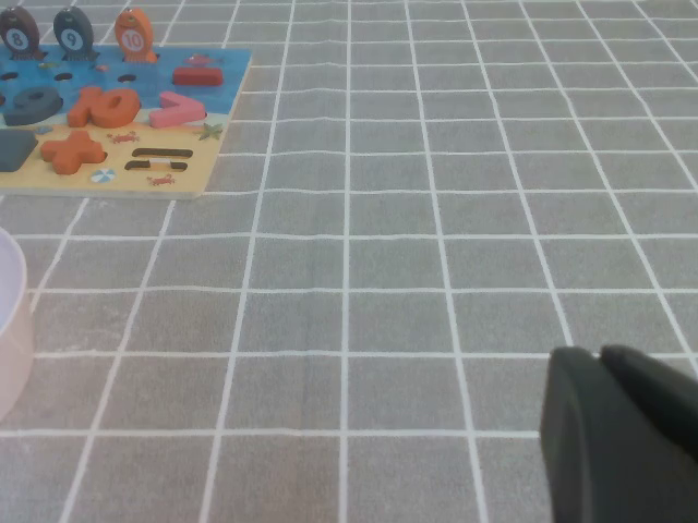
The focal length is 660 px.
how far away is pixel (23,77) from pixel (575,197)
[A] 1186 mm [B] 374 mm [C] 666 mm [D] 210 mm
[B] 374 mm
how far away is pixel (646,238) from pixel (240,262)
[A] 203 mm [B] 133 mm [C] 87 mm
[A] 203 mm
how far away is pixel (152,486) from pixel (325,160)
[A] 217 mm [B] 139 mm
[A] 217 mm
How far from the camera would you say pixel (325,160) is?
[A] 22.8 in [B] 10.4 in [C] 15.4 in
[C] 15.4 in
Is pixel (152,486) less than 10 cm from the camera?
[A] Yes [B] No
[B] No
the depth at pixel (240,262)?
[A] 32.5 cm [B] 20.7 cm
[A] 32.5 cm
